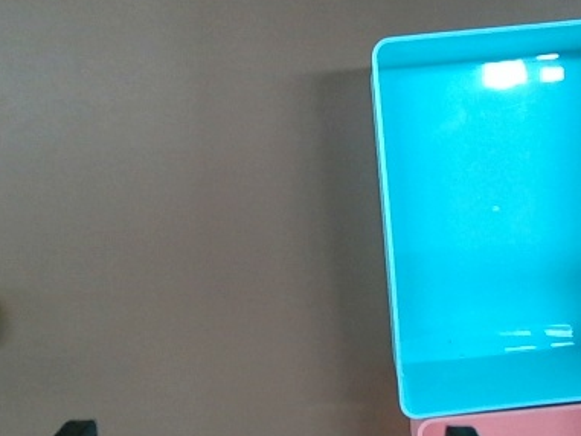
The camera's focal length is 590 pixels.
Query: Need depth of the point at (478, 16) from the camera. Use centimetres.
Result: 56.6 centimetres.
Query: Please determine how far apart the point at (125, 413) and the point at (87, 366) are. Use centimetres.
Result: Around 6.3 centimetres, point to point.
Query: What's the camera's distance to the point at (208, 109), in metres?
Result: Somewhere near 0.582 metres.
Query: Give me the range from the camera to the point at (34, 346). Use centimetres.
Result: Around 61.1 centimetres.
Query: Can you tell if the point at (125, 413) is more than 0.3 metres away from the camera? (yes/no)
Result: Yes.
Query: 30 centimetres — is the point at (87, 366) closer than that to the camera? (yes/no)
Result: No.
